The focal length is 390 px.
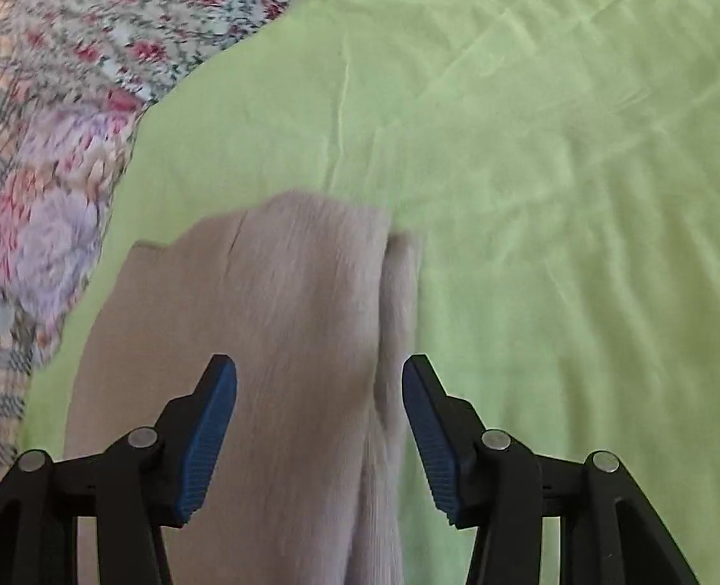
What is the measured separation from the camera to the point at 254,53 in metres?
0.348

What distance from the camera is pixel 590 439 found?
118 mm

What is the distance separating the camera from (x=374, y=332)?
141 mm

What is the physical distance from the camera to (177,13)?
1.114ft

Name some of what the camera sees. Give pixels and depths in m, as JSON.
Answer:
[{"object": "sheet", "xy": [608, 225], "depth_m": 0.148}, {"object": "sweater", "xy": [257, 385], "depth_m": 0.142}]

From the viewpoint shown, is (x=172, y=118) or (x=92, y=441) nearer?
(x=92, y=441)

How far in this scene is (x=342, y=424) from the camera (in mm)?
124

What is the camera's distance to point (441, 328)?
172mm

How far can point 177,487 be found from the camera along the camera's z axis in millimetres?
66

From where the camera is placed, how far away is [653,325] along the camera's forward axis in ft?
0.394

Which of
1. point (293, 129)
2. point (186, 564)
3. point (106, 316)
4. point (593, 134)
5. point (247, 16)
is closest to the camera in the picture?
point (186, 564)

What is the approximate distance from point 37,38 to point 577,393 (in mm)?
747

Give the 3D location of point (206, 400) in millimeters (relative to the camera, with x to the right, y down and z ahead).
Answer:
(-38, 28, 92)

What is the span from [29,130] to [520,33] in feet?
2.362

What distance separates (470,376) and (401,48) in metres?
0.228

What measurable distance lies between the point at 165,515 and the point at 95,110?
0.681 metres

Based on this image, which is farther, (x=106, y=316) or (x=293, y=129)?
(x=293, y=129)

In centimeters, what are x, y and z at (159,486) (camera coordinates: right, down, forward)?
(-4.0, 4.1, 6.6)
